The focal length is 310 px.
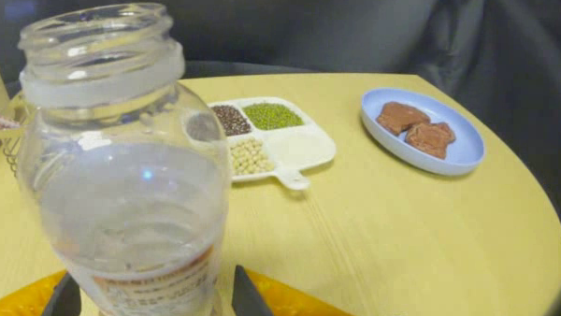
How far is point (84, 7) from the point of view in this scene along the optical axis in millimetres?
454

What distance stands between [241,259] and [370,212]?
13.0 centimetres

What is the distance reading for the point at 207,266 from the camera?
93 millimetres

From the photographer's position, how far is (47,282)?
0.319 ft

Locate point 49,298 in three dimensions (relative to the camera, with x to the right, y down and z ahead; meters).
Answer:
(-0.087, 0.069, 0.085)

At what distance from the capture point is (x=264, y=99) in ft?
1.313

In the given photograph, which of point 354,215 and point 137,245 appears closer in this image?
point 137,245

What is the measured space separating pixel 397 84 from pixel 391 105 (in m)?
0.162

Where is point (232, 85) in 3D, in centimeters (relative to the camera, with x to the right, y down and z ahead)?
(-7.0, -12.9, 46.2)

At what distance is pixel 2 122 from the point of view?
0.160 metres

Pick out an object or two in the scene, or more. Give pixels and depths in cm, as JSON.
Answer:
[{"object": "bottle", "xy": [125, 184], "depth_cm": 6.1}, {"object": "counter", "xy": [397, 232], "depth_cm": 26.0}]

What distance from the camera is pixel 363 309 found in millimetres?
196

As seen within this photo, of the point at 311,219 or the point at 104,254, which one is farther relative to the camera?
the point at 311,219

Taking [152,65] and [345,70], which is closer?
[152,65]

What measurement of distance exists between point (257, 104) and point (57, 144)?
0.346 meters

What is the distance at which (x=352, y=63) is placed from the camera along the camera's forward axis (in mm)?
677

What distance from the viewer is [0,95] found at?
0.963 feet

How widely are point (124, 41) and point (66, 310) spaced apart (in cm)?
12.7
